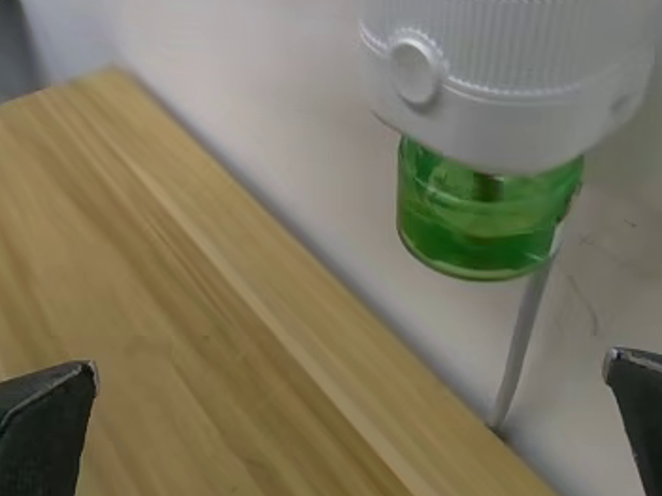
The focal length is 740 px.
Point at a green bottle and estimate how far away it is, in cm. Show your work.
Location: (466, 248)
Endpoints: (399, 204), (560, 223)
Size in the image = √((560 - 399)² + (223 - 204)²) = 162 px
Physical size ≈ 4.1 cm
Depth = focal length · physical size / size in the image = 740 · 4.1 / 162 = 18.7 cm
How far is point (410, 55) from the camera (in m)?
0.136
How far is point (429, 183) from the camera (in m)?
0.173
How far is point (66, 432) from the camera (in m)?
0.090
